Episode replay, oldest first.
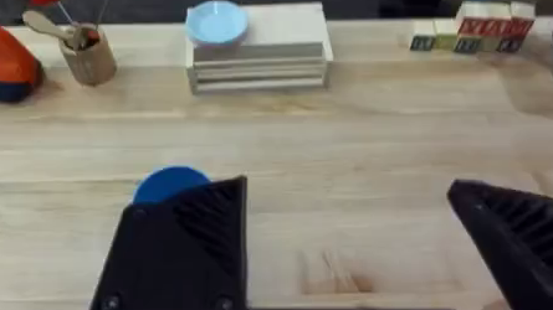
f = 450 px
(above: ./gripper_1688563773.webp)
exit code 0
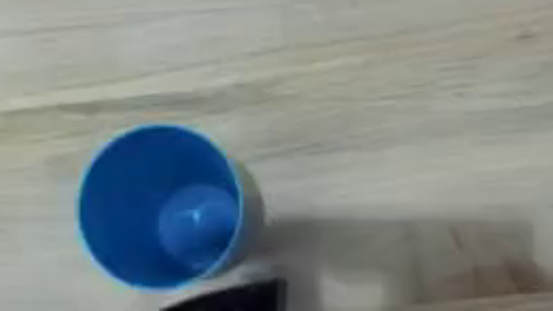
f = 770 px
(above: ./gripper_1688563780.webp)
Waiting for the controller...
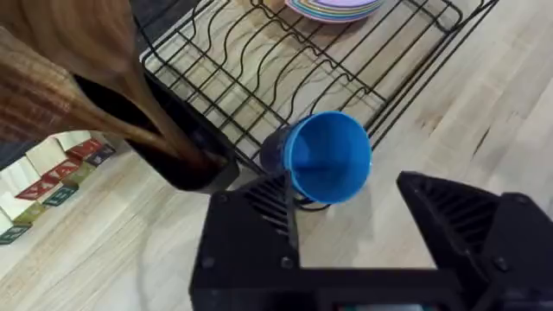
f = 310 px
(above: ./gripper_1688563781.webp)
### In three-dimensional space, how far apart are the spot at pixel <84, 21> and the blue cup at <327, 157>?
0.238 meters

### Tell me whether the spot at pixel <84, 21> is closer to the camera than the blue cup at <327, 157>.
yes

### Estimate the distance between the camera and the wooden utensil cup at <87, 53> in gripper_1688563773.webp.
0.559 meters

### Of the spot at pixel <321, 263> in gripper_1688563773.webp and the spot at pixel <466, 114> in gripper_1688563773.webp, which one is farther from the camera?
the spot at pixel <466, 114> in gripper_1688563773.webp

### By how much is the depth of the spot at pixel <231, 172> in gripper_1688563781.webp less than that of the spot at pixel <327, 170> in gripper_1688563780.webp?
0.159 meters

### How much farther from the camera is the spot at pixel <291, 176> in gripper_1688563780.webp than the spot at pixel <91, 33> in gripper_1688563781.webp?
0.246 meters

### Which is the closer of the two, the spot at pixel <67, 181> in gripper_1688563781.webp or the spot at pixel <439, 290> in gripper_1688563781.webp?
the spot at pixel <439, 290> in gripper_1688563781.webp

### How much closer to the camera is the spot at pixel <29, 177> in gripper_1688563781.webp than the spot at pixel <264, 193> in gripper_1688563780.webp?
0.142 meters

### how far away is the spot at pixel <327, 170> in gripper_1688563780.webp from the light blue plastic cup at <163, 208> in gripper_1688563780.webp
0.097 meters

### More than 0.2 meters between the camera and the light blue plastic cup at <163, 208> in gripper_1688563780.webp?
yes

